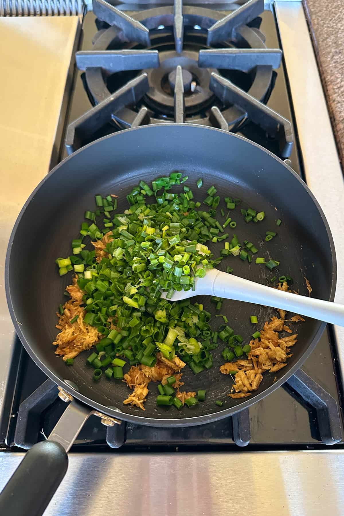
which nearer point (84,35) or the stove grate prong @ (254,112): the stove grate prong @ (254,112)
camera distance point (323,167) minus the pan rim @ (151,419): 162 millimetres
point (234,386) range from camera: 514 millimetres
